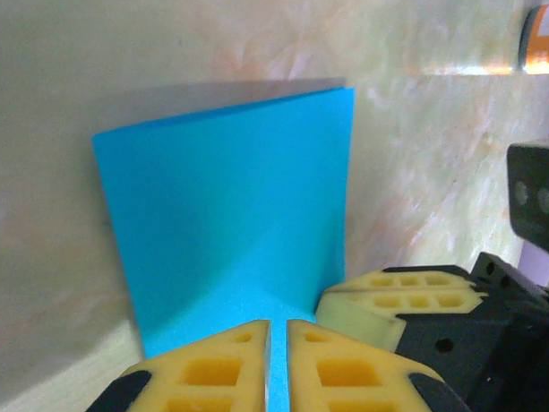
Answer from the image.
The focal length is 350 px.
> is the spot at column 94, row 222 behind the spot at column 232, row 276 depth-wise
No
> In this picture, how far from the camera is the spot at column 222, row 347? In millimetres, please. Digits only.
74
> I want to know how far the spot at column 275, row 39 is from the camera. In millimetres, please. Digits only.
108
> Please tell me the depth of the spot at column 532, row 128 as seen from the camera. In millimetres, please. Digits only.
393
